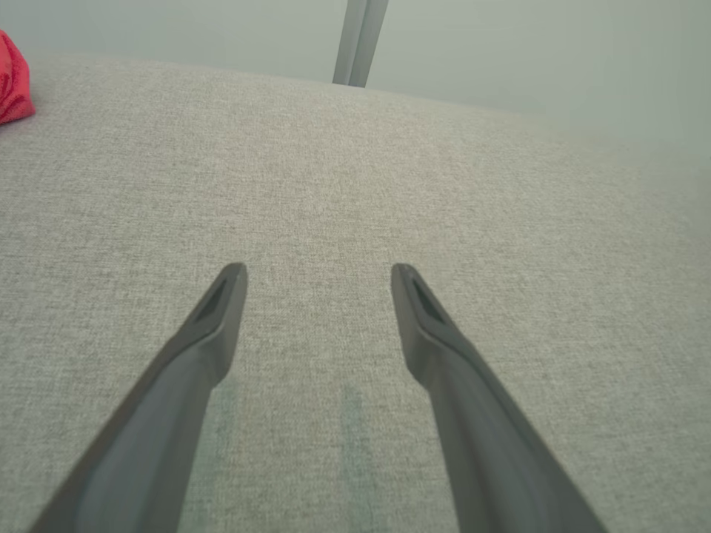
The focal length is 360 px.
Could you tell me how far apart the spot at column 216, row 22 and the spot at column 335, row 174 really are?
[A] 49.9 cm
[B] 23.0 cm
[A] 49.9 cm
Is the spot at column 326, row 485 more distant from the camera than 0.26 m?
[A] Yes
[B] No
[B] No
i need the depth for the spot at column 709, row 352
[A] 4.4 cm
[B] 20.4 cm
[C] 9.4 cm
[B] 20.4 cm
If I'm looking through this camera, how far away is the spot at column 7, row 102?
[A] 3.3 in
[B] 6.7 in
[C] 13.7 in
[B] 6.7 in
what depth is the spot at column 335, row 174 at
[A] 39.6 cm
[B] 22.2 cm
[B] 22.2 cm
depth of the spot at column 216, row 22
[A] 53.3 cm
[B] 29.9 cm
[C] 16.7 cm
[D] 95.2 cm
[A] 53.3 cm
